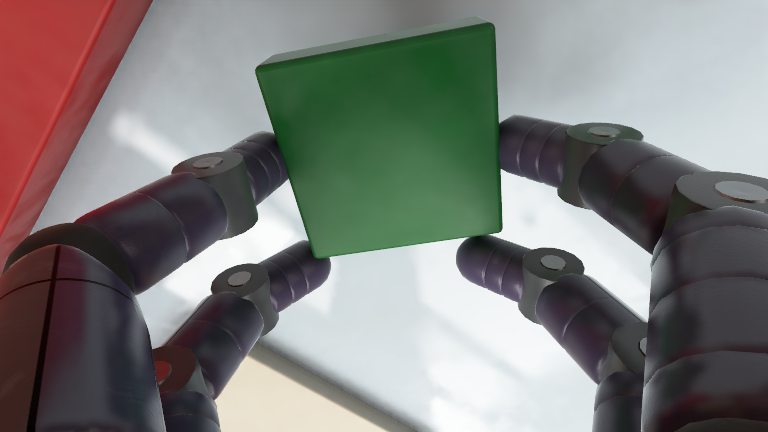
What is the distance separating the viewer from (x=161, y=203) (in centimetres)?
9.7

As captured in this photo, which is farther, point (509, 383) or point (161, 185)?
point (509, 383)

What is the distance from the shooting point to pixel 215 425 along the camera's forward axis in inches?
3.98

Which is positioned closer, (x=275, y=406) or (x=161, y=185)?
(x=161, y=185)

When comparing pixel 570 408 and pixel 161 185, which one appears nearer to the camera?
pixel 161 185

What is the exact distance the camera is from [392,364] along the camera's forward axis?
28.3cm

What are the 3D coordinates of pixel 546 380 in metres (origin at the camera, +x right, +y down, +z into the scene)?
(0.114, 0.115, 0.290)

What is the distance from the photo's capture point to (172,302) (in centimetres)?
25.6

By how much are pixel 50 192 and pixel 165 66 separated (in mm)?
99

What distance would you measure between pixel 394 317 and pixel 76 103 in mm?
197

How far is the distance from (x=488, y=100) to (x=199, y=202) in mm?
86

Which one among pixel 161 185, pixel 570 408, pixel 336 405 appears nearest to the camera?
pixel 161 185

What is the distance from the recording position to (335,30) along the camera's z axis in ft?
0.59

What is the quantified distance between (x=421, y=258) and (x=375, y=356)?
0.09 metres

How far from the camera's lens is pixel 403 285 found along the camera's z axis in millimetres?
249

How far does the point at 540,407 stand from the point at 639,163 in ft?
0.87

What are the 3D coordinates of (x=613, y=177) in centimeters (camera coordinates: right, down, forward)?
(5.5, -0.9, 9.9)

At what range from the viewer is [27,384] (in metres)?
0.05

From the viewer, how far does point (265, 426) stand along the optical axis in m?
0.29

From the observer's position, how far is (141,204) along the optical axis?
0.09 meters

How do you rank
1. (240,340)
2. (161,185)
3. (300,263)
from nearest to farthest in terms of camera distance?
(161,185) < (240,340) < (300,263)

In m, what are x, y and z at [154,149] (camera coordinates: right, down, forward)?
(-0.115, -0.033, 0.207)

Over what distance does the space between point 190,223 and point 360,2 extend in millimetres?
124
